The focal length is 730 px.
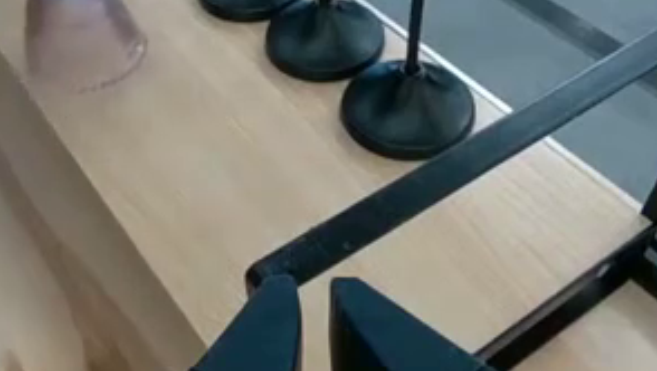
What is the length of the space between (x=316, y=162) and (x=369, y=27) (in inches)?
3.79

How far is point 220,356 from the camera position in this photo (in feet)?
0.255

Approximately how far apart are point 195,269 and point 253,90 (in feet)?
0.393

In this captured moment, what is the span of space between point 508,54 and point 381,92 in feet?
4.890

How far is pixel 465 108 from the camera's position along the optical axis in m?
0.378

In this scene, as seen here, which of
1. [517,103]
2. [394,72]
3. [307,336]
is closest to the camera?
[307,336]

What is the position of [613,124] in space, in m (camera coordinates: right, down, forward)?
(0.606, -0.131, 1.633)

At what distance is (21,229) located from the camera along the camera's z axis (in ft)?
1.297

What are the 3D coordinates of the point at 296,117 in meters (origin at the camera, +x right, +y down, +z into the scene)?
(-0.018, -0.036, 0.388)

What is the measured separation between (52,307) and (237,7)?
0.204 m

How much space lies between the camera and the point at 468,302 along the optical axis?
315 mm

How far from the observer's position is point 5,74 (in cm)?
48.4

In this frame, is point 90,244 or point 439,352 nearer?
point 439,352

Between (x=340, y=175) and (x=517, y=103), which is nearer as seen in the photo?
(x=340, y=175)

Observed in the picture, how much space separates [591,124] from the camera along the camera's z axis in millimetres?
1635

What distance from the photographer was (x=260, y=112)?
39.1 cm

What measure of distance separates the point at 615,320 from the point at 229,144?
20.5 cm

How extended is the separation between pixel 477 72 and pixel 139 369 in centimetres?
151.7

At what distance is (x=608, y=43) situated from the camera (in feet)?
5.947

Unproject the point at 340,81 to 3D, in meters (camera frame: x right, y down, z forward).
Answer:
(0.006, -0.057, 0.406)

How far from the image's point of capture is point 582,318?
357 millimetres

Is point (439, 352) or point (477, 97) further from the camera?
point (477, 97)

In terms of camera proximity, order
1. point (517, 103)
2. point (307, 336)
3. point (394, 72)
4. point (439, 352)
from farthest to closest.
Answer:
1. point (517, 103)
2. point (394, 72)
3. point (307, 336)
4. point (439, 352)
